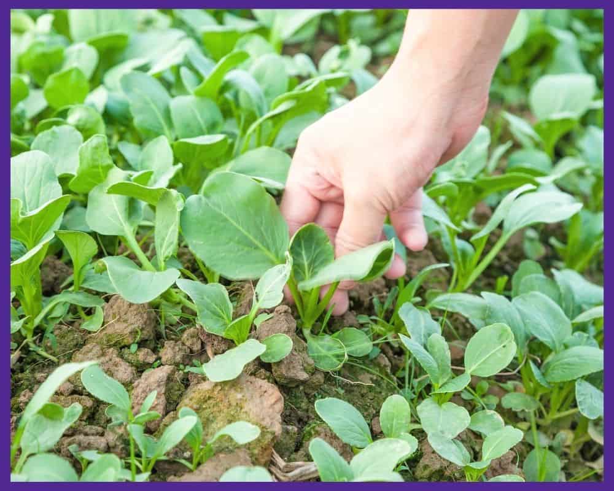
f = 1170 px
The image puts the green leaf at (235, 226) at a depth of 68.1 centimeters.
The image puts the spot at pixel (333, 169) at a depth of 68.7 centimeters.
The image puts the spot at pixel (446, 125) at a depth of 66.0 centimeters.
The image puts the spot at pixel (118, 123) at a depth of 81.8 centimeters.
